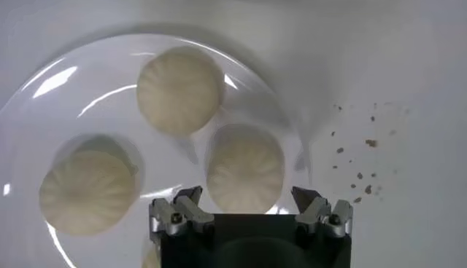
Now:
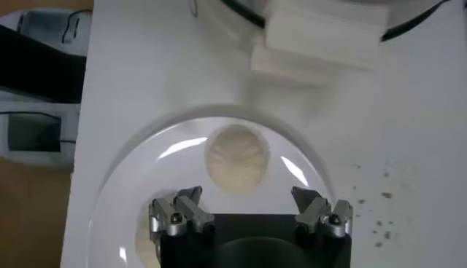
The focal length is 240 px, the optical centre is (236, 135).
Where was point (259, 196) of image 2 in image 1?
[214, 144]
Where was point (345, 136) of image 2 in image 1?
[325, 70]
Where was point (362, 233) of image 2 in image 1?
[339, 187]
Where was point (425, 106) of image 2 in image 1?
[426, 34]
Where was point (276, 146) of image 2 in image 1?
[234, 80]
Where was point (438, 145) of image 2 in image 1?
[436, 83]
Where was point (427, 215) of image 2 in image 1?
[415, 166]
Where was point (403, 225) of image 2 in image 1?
[388, 177]
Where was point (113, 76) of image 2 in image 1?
out of view
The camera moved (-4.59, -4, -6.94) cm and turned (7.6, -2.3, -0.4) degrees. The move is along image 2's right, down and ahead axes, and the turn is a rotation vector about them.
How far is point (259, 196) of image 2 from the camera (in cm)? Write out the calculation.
In image 1: (214, 144)
Lens distortion: small
Corrected for the turn = (214, 144) rotated by (-7.6, 2.3, 0.4) degrees = (223, 176)
Parallax in x = 223 - 259 = -36 px
Pixels from centre = 223 - 236 = -13 px
Depth = (focal length * move right - pixels from centre * move ahead) / parallax = (240 * (-4.59) - (-13) * (-6.94)) / (-36) = (-1101.6 - 90.22) / (-36) = -1191.82 / (-36) = 33.1 cm
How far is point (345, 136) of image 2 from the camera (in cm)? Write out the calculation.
In image 1: (325, 70)
Lens distortion: small
Corrected for the turn = (325, 70) rotated by (-7.6, 2.3, 0.4) degrees = (334, 103)
Parallax in y = 103 - 136 = -33 px
Pixels from centre = 103 - 135 = -32 px
Depth = (focal length * move down - pixels from centre * move ahead) / parallax = (240 * (-4) - (-32) * (-6.94)) / (-33) = (-960 - 222.08) / (-33) = -1182.08 / (-33) = 35.8 cm
